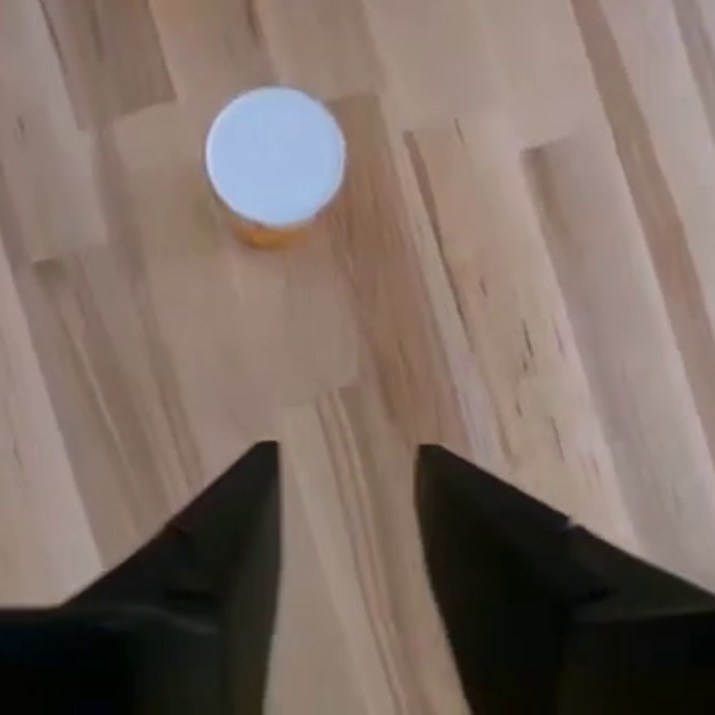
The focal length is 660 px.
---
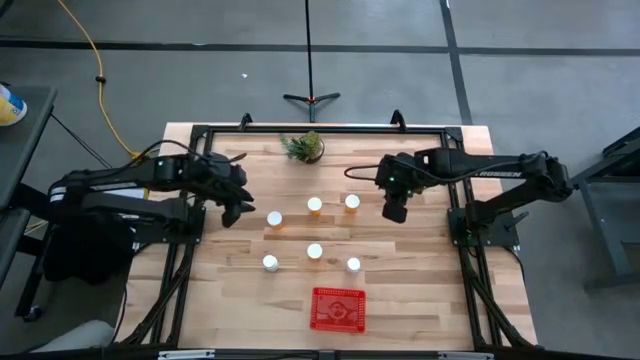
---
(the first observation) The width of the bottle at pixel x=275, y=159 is 46 mm.
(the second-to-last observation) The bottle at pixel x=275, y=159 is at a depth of 211 mm.
